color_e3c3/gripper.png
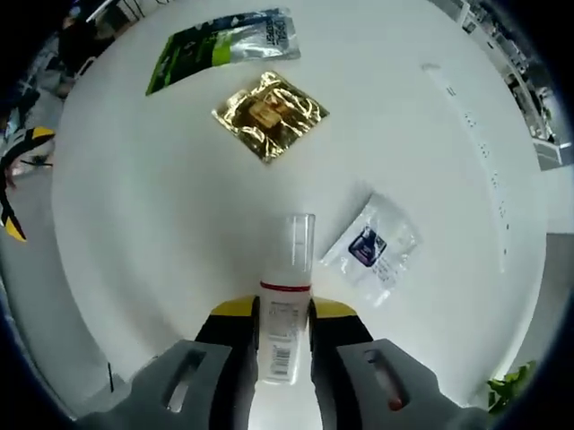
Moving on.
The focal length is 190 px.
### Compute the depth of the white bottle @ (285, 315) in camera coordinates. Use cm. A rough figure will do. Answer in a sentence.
As far as I can tell, the white bottle @ (285, 315) is 10 cm from the camera.

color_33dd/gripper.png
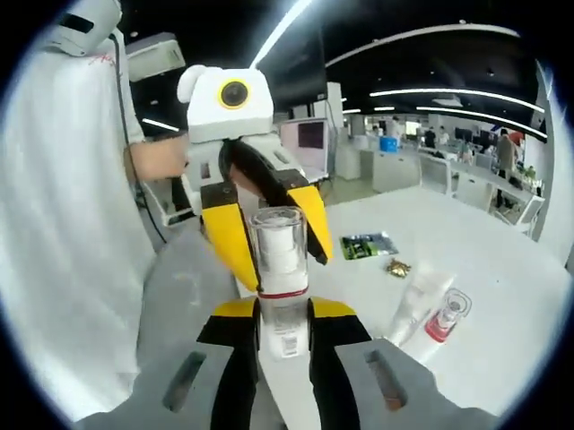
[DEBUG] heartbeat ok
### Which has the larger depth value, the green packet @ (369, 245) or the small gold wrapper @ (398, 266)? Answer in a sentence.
Comparing the green packet @ (369, 245) with the small gold wrapper @ (398, 266), the object at greater depth is the green packet.

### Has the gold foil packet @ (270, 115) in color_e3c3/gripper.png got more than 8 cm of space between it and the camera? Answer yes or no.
Yes

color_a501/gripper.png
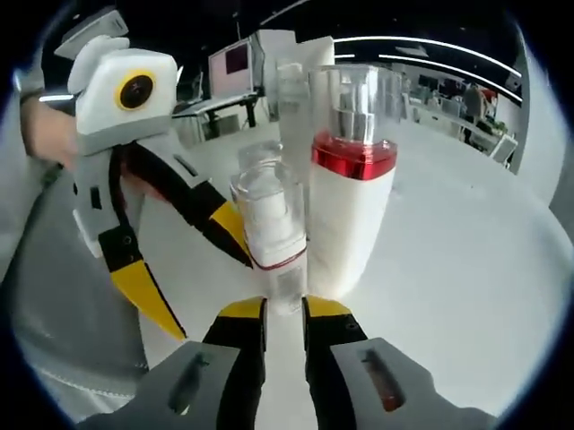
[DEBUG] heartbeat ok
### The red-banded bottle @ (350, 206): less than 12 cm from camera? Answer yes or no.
Yes

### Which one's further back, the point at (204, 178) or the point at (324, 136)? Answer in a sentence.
Between the point at (204, 178) and the point at (324, 136), the object deeper in the scene is the point at (204, 178).

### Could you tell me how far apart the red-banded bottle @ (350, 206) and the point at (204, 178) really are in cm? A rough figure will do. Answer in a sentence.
In the real scene, the red-banded bottle @ (350, 206) and the point at (204, 178) are separated by 10 cm, point to point.

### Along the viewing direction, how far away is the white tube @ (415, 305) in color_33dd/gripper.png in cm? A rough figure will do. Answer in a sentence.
The camera is separated from the white tube @ (415, 305) in color_33dd/gripper.png by 17 cm.

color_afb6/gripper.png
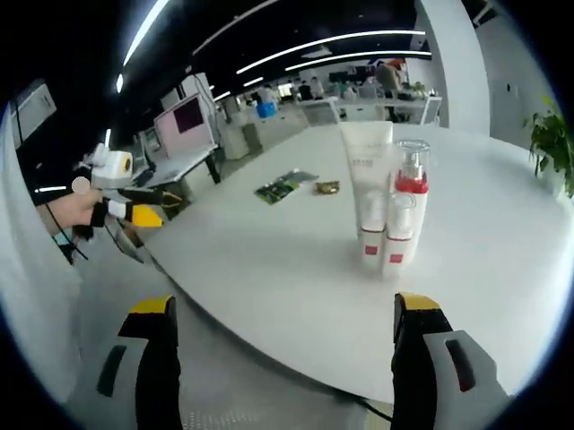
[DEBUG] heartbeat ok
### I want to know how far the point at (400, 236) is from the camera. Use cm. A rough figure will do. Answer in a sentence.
In camera coordinates, the point at (400, 236) has a depth of 17 cm.

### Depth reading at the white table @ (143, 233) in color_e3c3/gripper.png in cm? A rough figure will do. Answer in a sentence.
The white table @ (143, 233) in color_e3c3/gripper.png has a depth from the camera of 13 cm.

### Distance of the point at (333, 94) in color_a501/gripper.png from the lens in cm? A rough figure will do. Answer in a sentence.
As far as I can tell, the point at (333, 94) in color_a501/gripper.png is 7 cm from the camera.

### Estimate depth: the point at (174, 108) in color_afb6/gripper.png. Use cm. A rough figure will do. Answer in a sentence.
The point at (174, 108) in color_afb6/gripper.png lies at roughly 63 cm from the camera.

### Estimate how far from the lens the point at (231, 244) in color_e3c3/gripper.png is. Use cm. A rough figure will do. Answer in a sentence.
The depth of the point at (231, 244) in color_e3c3/gripper.png is 13 cm.

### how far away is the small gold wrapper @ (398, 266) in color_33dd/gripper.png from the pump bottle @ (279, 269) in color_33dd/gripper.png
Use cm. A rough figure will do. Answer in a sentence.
Taking depth into account, the pump bottle @ (279, 269) in color_33dd/gripper.png and the small gold wrapper @ (398, 266) in color_33dd/gripper.png are 44 cm apart.

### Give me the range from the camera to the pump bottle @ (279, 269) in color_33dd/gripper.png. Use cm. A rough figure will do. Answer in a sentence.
The pump bottle @ (279, 269) in color_33dd/gripper.png is at a depth of 9 cm.

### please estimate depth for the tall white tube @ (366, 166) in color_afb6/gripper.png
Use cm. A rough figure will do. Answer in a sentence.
The scene depth at the tall white tube @ (366, 166) in color_afb6/gripper.png is 19 cm.

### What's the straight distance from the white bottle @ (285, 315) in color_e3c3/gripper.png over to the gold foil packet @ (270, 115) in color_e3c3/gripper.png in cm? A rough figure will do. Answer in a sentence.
The actual distance between the white bottle @ (285, 315) in color_e3c3/gripper.png and the gold foil packet @ (270, 115) in color_e3c3/gripper.png is close to 13 cm.

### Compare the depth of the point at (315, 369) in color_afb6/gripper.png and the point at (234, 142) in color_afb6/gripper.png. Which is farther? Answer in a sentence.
Between the point at (315, 369) in color_afb6/gripper.png and the point at (234, 142) in color_afb6/gripper.png, the greater distance from the camera belongs to the point at (234, 142) in color_afb6/gripper.png.

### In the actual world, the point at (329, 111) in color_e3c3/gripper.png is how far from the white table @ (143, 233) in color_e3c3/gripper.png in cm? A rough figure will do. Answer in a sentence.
Measured in 3D, the distance from the point at (329, 111) in color_e3c3/gripper.png to the white table @ (143, 233) in color_e3c3/gripper.png is 18 cm.

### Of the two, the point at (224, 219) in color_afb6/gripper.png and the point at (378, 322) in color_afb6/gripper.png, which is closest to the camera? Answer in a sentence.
From the camera's viewpoint, the closer of the point at (224, 219) in color_afb6/gripper.png and the point at (378, 322) in color_afb6/gripper.png is the point at (378, 322) in color_afb6/gripper.png.

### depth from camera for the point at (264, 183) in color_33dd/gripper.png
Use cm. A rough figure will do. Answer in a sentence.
As far as I can tell, the point at (264, 183) in color_33dd/gripper.png is 15 cm from the camera.

